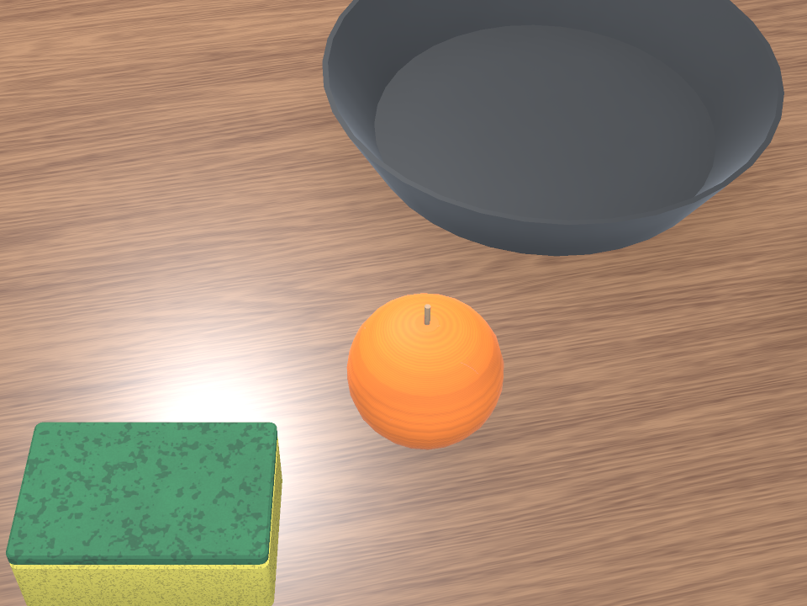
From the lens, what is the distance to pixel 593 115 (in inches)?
27.95

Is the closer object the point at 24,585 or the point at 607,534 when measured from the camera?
the point at 24,585

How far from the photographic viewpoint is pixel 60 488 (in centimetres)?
49.9

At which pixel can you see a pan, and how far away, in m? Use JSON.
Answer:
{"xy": [554, 112], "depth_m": 0.712}

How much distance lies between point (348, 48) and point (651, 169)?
17.6 centimetres

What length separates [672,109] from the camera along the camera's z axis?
28.11 inches

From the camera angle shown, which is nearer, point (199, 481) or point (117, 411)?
point (199, 481)

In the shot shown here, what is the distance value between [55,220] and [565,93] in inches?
11.28

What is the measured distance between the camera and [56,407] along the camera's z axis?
0.575 meters

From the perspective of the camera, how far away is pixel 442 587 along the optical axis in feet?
1.693

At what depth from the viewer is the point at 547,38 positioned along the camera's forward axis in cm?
75.8

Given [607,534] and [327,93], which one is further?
[327,93]

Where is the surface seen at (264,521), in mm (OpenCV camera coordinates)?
(-53, 83, 489)

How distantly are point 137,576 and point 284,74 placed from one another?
345 mm

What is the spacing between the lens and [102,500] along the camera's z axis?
49.5 centimetres

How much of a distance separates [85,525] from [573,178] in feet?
1.047

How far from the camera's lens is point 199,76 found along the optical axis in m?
0.737

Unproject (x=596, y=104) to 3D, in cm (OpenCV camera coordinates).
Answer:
(10.8, -11.0, 71.6)
